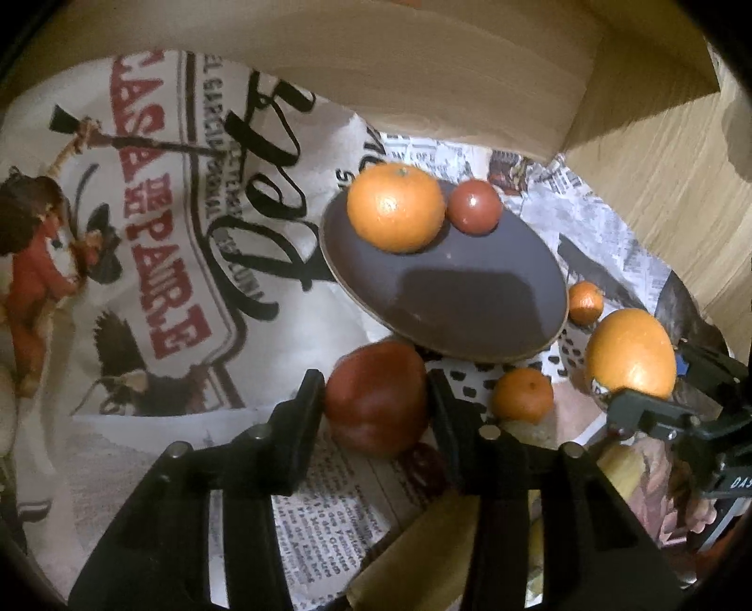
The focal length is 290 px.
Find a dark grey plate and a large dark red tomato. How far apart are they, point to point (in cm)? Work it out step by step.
Dark grey plate: pixel (489, 298), depth ≈ 19.3 cm
Large dark red tomato: pixel (374, 397), depth ≈ 9.2 cm
Gap in the image plane ≈ 8.8 cm
Depth gap = 19.3 − 9.2 = 10.1 cm
Total distance = √(gap in the image plane² + depth gap²) = √(8.8² + 10.1²) = 13.4 cm
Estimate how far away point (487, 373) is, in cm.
16.2
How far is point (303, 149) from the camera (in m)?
0.22
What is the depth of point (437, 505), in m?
0.09
